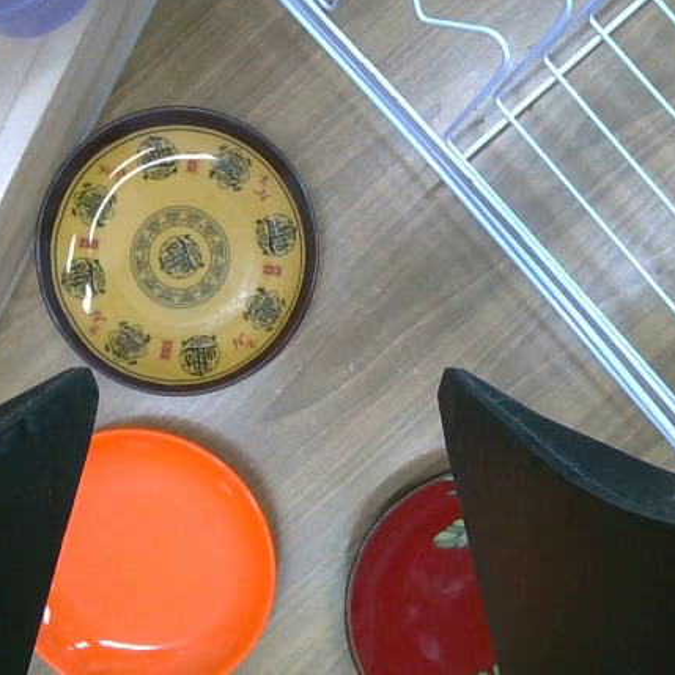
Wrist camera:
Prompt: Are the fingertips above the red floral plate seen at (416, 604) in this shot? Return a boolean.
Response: true

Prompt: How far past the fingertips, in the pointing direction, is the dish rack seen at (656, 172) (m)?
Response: 0.177 metres

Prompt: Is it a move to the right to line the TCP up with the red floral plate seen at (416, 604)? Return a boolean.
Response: true

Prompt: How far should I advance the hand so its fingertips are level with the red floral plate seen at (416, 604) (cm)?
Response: 0.6 centimetres

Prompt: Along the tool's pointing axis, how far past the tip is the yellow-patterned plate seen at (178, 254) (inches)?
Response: 6.1 inches

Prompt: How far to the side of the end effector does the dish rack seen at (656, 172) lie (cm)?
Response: right by 19.7 centimetres

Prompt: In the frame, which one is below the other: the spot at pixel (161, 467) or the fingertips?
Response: the spot at pixel (161, 467)

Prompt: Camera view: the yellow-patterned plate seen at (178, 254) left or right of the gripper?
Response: left

